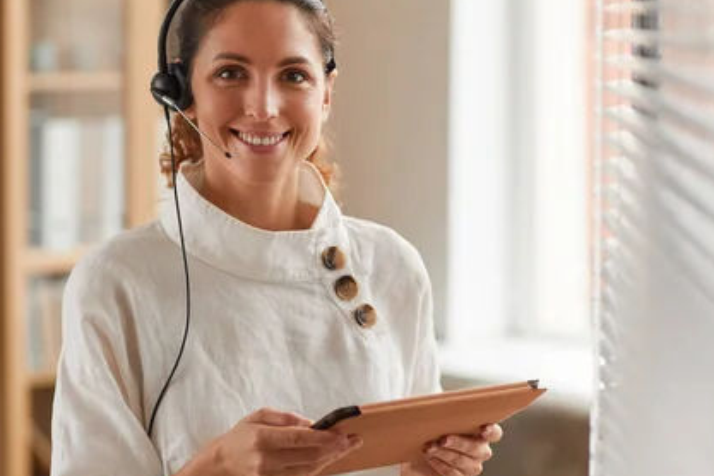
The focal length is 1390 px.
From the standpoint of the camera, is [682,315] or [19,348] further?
[19,348]

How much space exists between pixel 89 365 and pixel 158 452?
108 millimetres

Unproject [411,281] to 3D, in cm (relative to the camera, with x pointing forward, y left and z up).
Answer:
(144, -6, -5)

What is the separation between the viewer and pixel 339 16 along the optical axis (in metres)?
3.38

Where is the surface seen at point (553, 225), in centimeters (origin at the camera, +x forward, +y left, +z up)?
(342, -48, 3)

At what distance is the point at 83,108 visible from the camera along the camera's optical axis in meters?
3.31

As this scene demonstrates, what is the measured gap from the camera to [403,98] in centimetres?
327

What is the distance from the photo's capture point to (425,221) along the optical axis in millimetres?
3239

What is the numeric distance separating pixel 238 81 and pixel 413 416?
361 mm

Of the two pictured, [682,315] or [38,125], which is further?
[38,125]

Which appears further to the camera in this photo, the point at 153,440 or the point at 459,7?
the point at 459,7

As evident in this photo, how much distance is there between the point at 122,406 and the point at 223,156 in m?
0.26

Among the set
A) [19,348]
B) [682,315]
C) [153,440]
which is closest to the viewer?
[682,315]

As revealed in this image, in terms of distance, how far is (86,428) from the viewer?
4.06 ft

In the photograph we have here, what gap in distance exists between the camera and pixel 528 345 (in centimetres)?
331

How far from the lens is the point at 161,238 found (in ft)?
4.41

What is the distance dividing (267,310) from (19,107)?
198cm

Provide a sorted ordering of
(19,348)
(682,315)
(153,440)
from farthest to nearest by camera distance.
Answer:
(19,348)
(153,440)
(682,315)

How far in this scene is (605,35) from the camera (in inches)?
49.1

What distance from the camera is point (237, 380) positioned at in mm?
1297

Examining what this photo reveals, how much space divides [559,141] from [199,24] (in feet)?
7.17

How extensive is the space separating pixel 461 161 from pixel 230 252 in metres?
1.94

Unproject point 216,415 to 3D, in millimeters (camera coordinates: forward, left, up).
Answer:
(1279, 130, -164)
